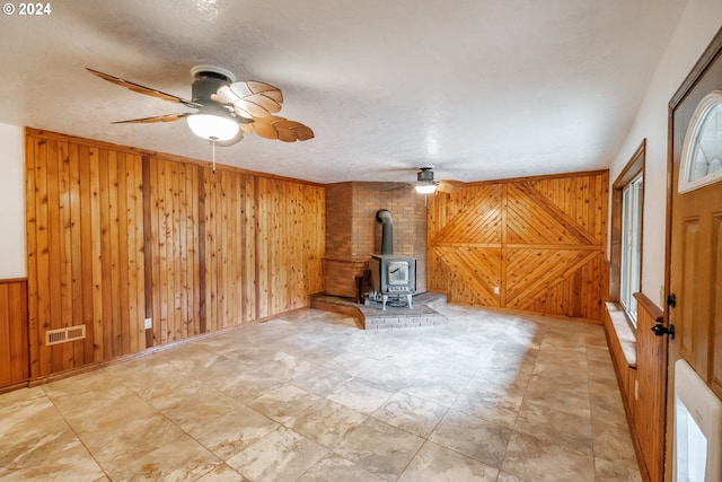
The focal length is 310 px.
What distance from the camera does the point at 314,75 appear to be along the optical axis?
1.91 meters

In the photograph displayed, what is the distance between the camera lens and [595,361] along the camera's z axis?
11.2 ft

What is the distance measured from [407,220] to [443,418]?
423cm

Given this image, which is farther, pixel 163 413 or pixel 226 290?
pixel 226 290

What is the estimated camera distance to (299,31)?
1.48m

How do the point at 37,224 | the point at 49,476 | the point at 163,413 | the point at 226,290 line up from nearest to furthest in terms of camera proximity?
the point at 49,476
the point at 163,413
the point at 37,224
the point at 226,290

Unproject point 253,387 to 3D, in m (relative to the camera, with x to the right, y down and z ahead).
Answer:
(-1.00, 1.36, 2.88)

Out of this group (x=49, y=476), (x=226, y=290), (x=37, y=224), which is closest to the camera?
(x=49, y=476)

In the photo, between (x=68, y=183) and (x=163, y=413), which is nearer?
(x=163, y=413)

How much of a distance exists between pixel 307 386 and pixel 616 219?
4.41 m

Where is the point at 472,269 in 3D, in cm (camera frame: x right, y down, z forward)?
(217, 55, 604)

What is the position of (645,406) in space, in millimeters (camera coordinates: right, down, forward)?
(1722, 1003, 1872)

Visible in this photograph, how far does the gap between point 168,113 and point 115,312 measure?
2.38 meters

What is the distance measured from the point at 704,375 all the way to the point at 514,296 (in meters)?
4.89

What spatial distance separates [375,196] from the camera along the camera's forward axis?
19.6ft

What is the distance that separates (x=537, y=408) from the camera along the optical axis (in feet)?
8.21

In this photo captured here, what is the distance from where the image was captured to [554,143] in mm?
3377

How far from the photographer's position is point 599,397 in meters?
2.67

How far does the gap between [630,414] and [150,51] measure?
3926mm

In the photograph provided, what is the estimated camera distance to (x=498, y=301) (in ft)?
19.1

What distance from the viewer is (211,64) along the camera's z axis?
1.77 meters

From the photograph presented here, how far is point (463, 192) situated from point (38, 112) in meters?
5.84
